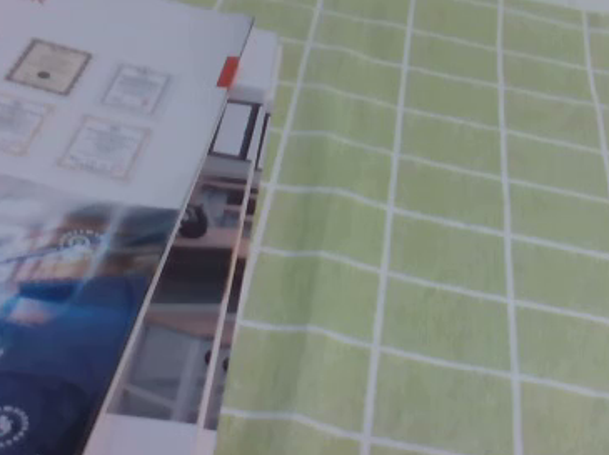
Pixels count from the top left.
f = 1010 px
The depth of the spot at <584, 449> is 34.1 centimeters.
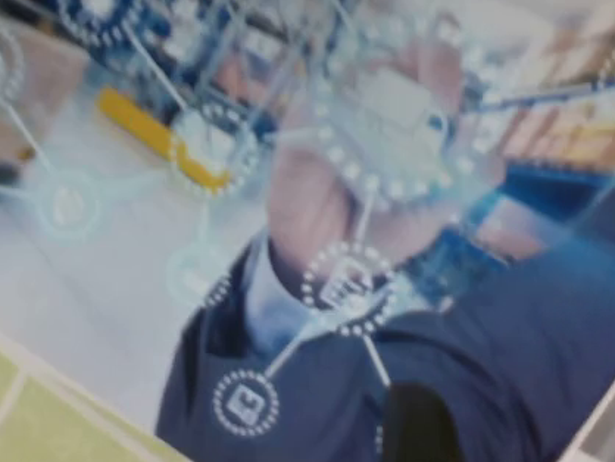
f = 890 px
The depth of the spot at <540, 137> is 17.3 centimeters.
